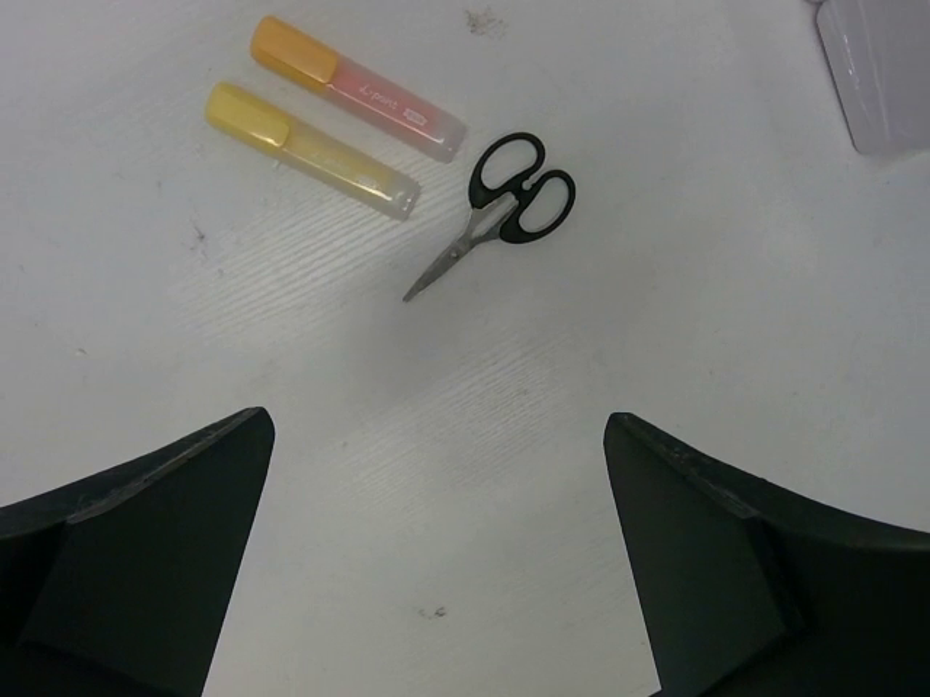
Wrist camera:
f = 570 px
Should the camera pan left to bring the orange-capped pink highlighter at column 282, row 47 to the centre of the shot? Yes.
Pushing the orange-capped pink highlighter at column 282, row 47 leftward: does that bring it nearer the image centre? No.
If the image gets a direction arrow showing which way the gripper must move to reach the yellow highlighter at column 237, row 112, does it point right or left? Left.
